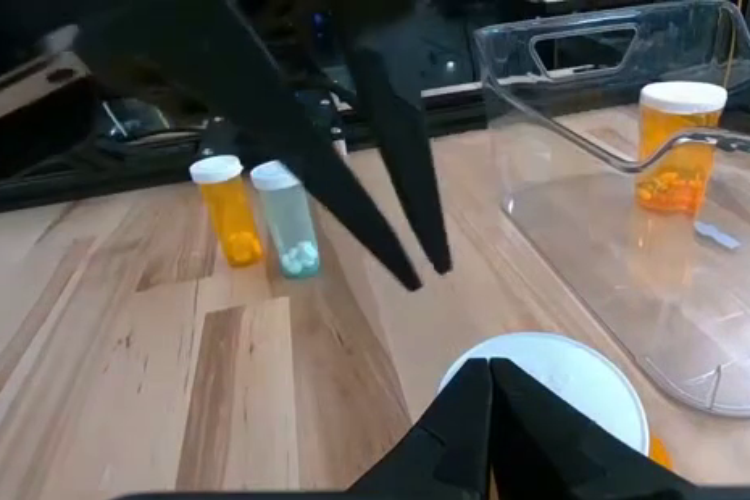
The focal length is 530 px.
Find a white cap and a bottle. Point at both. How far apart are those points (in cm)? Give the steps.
White cap: at (679, 97), depth ≈ 29.8 cm
Bottle: at (216, 178), depth ≈ 27.8 cm
Offset across the image ≈ 26.0 cm
Depth offset = 29.8 - 27.8 = 2.0 cm
Distance = sqrt(offset across the image^2 + depth offset^2) = sqrt(26.0^2 + 2.0^2) = 26.1 cm
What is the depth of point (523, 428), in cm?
7.6
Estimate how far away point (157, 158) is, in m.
0.422
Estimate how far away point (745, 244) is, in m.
0.276
